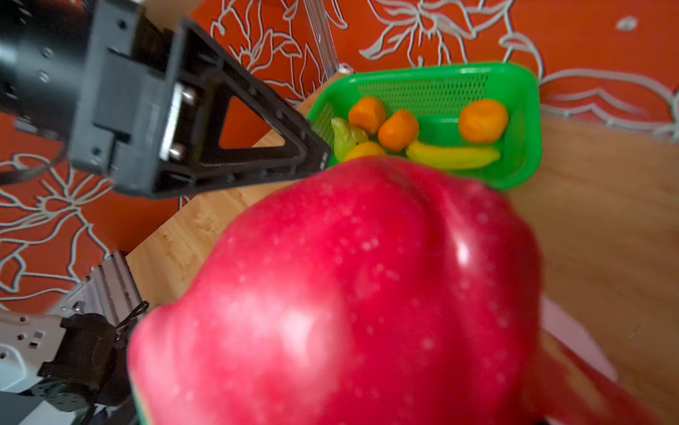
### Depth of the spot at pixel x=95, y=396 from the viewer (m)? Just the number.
0.341

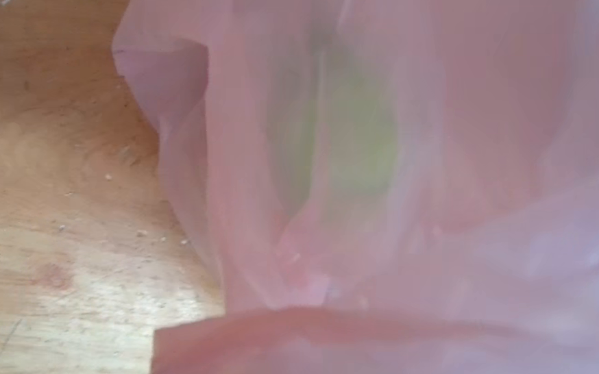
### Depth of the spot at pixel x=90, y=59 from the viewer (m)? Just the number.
0.181

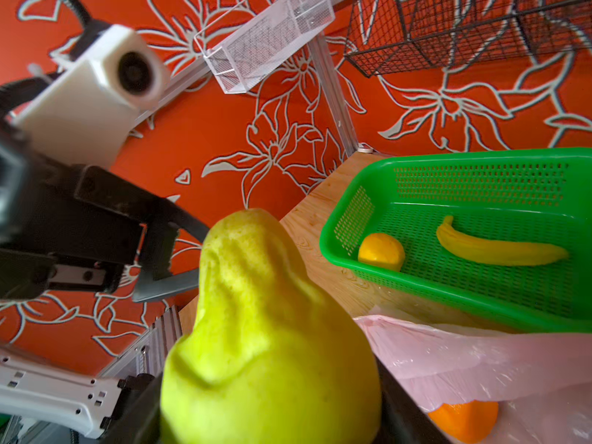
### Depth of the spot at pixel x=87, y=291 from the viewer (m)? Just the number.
0.141

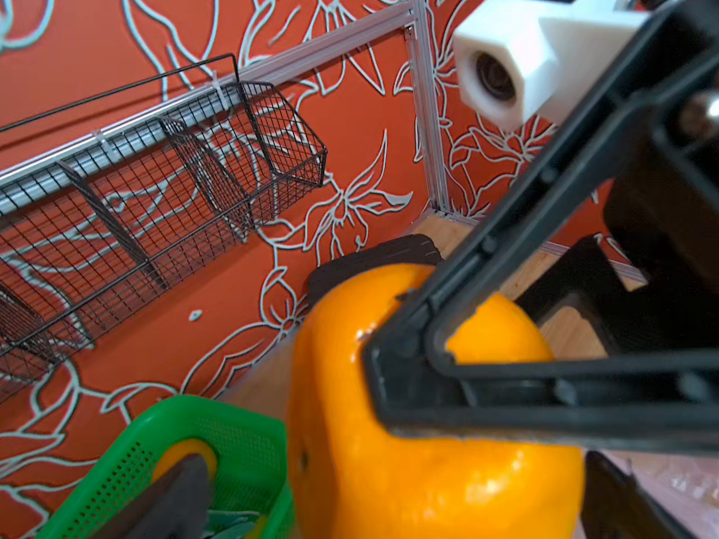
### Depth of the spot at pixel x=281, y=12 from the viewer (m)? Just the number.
0.537

